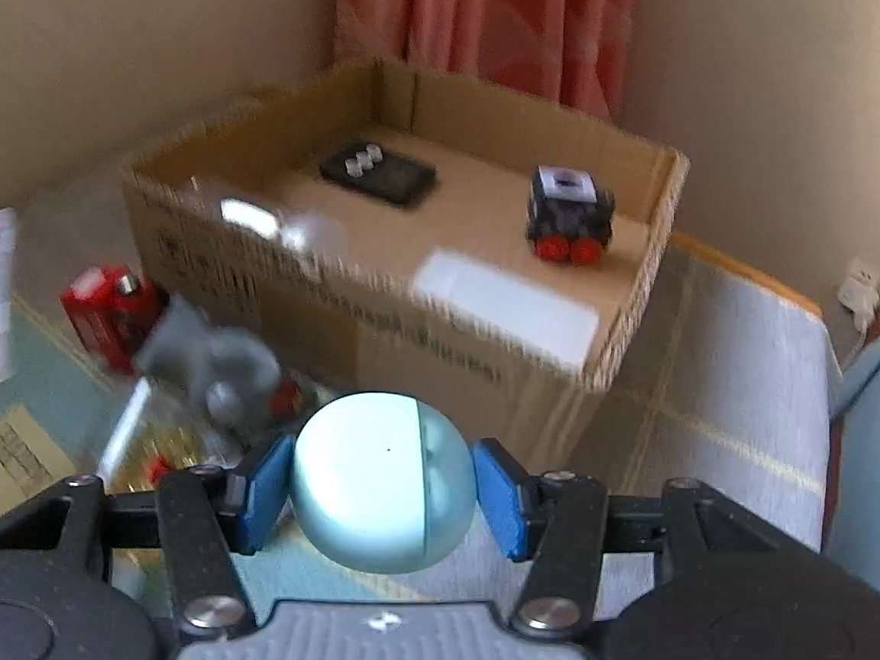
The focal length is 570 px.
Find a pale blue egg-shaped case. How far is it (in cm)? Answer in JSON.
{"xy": [381, 491], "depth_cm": 12.0}
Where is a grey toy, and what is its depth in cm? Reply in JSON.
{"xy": [221, 361], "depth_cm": 22.1}
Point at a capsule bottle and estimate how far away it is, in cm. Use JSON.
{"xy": [160, 445], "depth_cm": 20.5}
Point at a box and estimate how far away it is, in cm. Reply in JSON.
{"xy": [373, 312], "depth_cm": 22.0}
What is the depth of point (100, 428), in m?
0.25
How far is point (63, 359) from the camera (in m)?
0.28
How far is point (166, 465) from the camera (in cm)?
20.1
